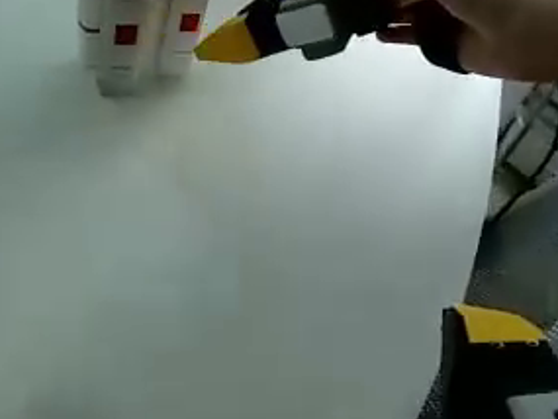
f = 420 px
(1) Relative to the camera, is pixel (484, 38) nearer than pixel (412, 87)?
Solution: yep
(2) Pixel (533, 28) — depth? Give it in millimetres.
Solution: Looks like 161 millimetres.
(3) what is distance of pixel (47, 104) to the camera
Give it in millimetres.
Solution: Depth: 237 millimetres.
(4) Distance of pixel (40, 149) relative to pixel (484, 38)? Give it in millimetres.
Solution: 259 millimetres or so.
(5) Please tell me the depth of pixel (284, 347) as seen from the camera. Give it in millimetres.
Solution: Its depth is about 200 millimetres.
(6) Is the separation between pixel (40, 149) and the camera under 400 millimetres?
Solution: yep
